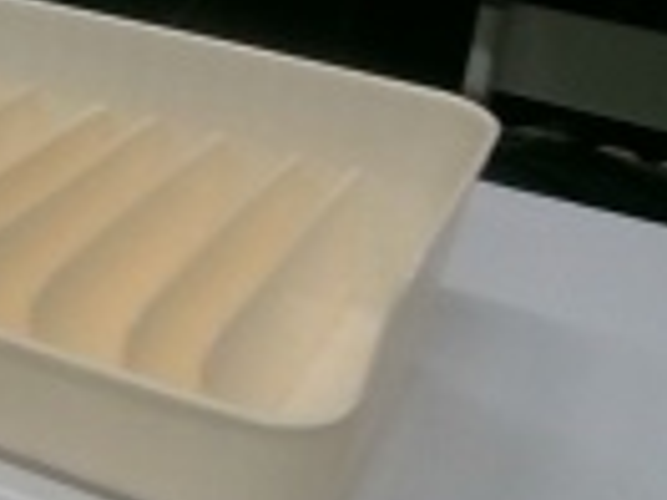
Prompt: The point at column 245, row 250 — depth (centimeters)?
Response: approximately 32.1 centimeters

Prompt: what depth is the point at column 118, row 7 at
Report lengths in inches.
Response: approximately 75.6 inches

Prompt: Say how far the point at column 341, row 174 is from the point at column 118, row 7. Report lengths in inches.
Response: approximately 64.5 inches

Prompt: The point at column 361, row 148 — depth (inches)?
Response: approximately 14.8 inches

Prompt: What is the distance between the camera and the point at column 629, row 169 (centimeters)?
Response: approximately 224.8 centimeters

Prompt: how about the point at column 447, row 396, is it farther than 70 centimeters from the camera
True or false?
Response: false

